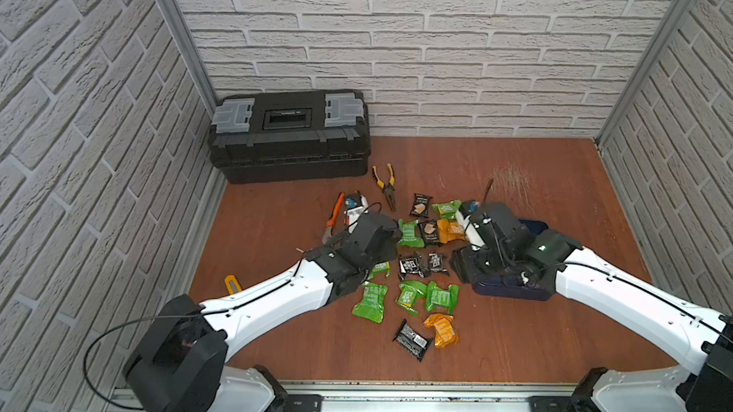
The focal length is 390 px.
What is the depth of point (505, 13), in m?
0.957
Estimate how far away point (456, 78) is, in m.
1.113
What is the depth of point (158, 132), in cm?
90.8
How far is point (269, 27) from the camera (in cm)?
98.9
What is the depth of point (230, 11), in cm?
95.6
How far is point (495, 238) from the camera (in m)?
0.632
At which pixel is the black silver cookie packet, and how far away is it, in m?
(406, 266), 0.936 m
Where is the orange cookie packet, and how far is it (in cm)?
(443, 325), 85.5 cm
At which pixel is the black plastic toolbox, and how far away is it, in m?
(278, 135), 0.994 m
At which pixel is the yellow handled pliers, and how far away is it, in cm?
(392, 178), 111.6 cm
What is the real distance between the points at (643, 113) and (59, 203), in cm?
132.3
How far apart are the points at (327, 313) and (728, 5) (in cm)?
106.6
